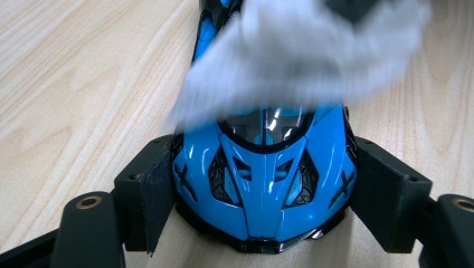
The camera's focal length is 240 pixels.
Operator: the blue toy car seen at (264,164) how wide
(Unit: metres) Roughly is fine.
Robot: Width-wise, the blue toy car seen at (264,164) comes in at 0.06 m.
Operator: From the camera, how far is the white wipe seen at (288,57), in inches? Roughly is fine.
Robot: From the viewpoint of this photo, the white wipe seen at (288,57) is 3 in away.
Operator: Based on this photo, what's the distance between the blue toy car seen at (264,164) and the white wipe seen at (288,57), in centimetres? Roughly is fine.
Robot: Between the blue toy car seen at (264,164) and the white wipe seen at (288,57), the distance is 3 cm.
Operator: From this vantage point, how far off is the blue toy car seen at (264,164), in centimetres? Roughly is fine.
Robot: The range from the camera to the blue toy car seen at (264,164) is 7 cm.
